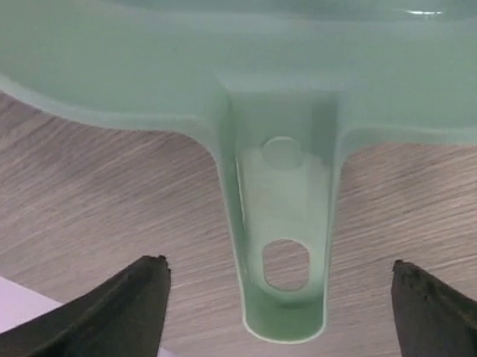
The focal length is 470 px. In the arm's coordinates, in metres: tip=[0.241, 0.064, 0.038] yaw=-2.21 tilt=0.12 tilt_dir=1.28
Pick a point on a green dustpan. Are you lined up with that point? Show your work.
Green dustpan: pixel (294, 45)
Spot straight below the gripper: (280, 267)
Error right in the picture ≈ 0.002 m
Error up in the picture ≈ 0.065 m
Picture right, in the arm's axes = (cos(yaw), sin(yaw)) = (cos(-2.21), sin(-2.21)) = (-0.597, -0.803)
Picture up, in the arm's axes = (-sin(yaw), cos(yaw)) = (0.803, -0.597)
Move = error right × picture right + error up × picture up = 0.002 × (-0.597, -0.803) + 0.065 × (0.803, -0.597) = (0.051, -0.040) m
Goal = tip + move = (0.241, 0.064) + (0.051, -0.040) = (0.292, 0.024) m
Distance to move = √(0.051² + (-0.040)²) = 0.065 m
Lined up (within 0.02 m)? 0.065 ≥ 0.02, so no
